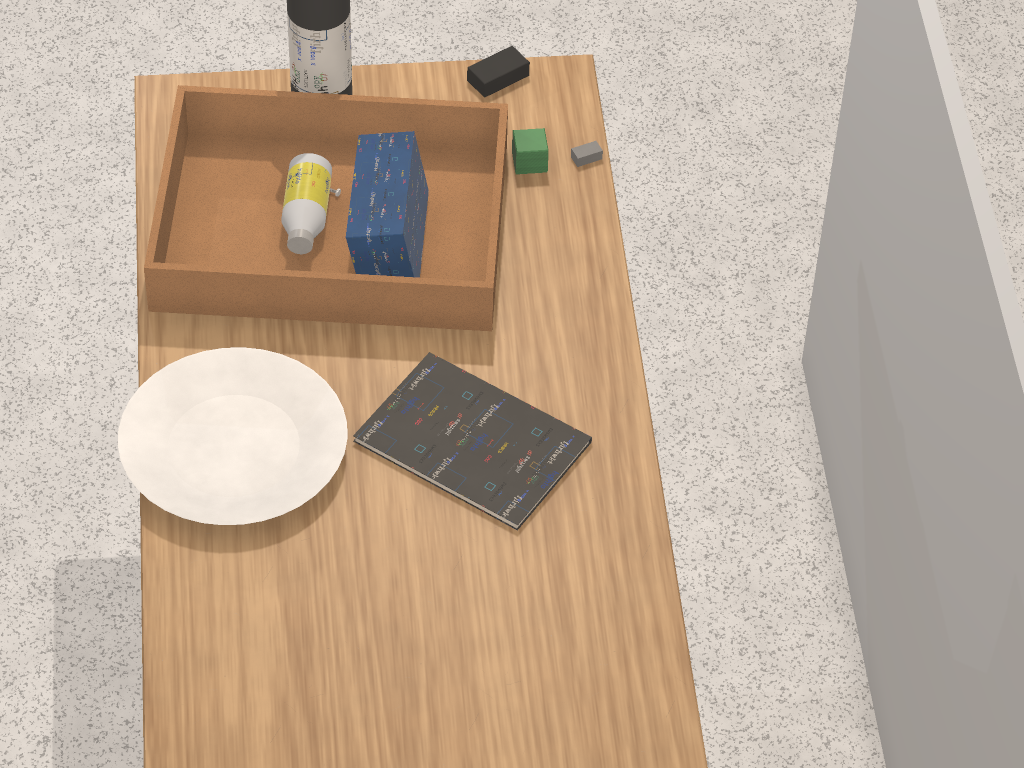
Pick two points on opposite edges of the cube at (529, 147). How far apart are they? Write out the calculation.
True size ≈ 5.2 cm
Edges: (528, 129), (531, 172)
Size in pixels = √((531 − 528)² + (172 − 129)²) = 43 px
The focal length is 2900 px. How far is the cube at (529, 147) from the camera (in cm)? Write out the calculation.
Distance = focal length × true size ÷ size in pixels = 2900 × 5.2 ÷ 43 = 350.7 cm
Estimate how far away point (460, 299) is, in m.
3.317
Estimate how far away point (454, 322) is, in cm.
334.8
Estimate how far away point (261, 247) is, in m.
3.428
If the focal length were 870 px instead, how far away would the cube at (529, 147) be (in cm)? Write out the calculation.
Distance = focal length × true size ÷ size in pixels = 870 × 5.2 ÷ 43 = 105.2 cm
